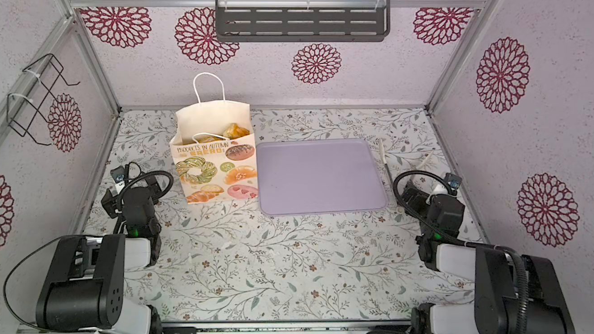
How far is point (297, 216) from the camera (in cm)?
96.0
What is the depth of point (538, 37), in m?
0.813
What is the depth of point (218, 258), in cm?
88.5
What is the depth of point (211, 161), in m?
0.861
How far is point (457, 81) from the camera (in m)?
1.144
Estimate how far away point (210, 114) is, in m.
0.914
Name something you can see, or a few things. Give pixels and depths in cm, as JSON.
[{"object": "printed white paper bag", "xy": [214, 152], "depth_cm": 83.0}, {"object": "knotted golden bun", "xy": [233, 131], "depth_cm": 90.0}]
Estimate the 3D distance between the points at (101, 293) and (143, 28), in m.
0.821
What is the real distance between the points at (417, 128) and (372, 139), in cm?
17.4
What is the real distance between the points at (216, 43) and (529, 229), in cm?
100.9
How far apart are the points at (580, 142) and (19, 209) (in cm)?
126.0
